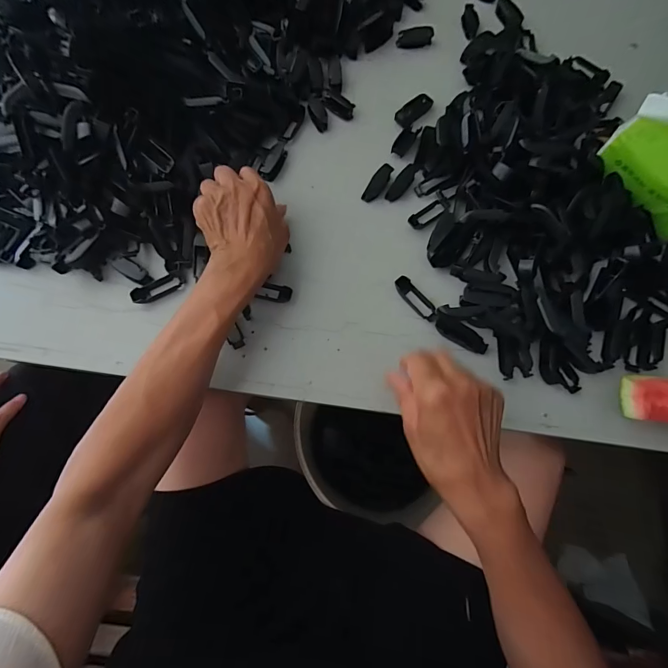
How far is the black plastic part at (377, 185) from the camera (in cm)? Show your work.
Opposite edges: (389, 164), (367, 202)
Actual size ≈ 5.1 cm
Size in pixels = sqrt((389 - 367)^2 + (202 - 164)^2) = 44 px
Focal length ≈ 370 px
Depth = focal length * actual size / size in pixels = 370 * 5.1 / 44 = 42.9 cm
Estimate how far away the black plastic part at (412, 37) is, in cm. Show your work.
Opposite edges: (396, 40), (434, 35)
Actual size ≈ 5.2 cm
Size in pixels = sqrt((434 - 396)^2 + (40 - 35)^2) = 38 px
Depth = focal length * actual size / size in pixels = 370 * 5.2 / 38 = 50.6 cm
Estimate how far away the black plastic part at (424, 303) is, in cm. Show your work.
Opposite edges: (396, 279), (434, 319)
Actual size ≈ 5.9 cm
Size in pixels = sqrt((434 - 396)^2 + (319 - 279)^2) = 55 px
Depth = focal length * actual size / size in pixels = 370 * 5.9 / 55 = 39.7 cm
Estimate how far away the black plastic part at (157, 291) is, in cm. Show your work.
Opposite edges: (132, 301), (183, 279)
Actual size ≈ 6.0 cm
Size in pixels = sqrt((183 - 132)^2 + (301 - 279)^2) = 56 px
Depth = focal length * actual size / size in pixels = 370 * 6.0 / 56 = 39.6 cm
